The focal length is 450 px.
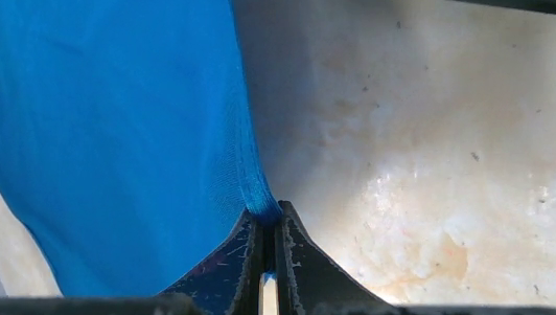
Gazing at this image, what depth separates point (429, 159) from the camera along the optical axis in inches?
6.78

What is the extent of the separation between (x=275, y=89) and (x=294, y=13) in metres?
0.036

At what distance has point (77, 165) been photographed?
368mm

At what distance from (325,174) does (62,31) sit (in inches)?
8.52

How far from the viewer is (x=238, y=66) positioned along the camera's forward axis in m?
0.212

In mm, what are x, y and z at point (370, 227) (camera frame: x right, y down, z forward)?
(42, 31, 202)

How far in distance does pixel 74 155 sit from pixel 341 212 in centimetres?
24.8

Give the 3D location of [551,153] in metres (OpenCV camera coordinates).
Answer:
(0.089, -0.001, 0.144)

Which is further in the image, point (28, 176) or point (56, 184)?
point (28, 176)

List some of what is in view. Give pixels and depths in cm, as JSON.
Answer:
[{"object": "napkin", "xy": [82, 71], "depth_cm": 30.9}]

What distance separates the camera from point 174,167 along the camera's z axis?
0.281m

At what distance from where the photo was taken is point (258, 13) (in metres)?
0.198

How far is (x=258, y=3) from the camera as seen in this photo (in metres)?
0.196

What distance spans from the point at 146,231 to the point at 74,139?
0.095m

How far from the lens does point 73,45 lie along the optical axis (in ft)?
0.996

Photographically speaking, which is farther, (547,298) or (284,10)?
(284,10)

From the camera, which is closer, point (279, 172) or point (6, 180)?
point (279, 172)

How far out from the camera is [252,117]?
0.219m
